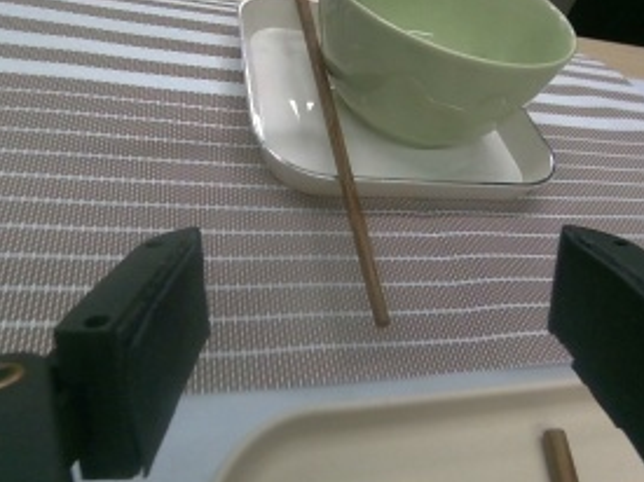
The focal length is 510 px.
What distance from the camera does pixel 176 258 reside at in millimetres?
90

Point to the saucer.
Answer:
[286, 146]

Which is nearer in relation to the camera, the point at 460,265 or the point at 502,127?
the point at 460,265

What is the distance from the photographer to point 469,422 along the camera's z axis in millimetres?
164

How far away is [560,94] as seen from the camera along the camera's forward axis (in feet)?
1.105

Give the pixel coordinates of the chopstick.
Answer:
(338, 146)

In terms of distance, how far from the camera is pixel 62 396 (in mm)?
68

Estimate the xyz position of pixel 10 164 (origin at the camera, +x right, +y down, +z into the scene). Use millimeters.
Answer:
(-118, -29, 191)

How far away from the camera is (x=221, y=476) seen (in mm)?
128

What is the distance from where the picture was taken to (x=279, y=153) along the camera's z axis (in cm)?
22.6

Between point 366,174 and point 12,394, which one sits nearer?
point 12,394

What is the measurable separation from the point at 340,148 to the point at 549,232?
0.368 feet

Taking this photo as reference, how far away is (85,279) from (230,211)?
59mm

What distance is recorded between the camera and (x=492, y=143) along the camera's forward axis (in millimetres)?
268

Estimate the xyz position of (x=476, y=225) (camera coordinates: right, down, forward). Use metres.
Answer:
(0.071, -0.007, 0.232)

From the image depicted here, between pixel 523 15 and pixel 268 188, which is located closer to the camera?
pixel 268 188

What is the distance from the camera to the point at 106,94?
22.9cm

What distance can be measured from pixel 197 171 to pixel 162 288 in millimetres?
138

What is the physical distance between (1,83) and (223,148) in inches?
3.91
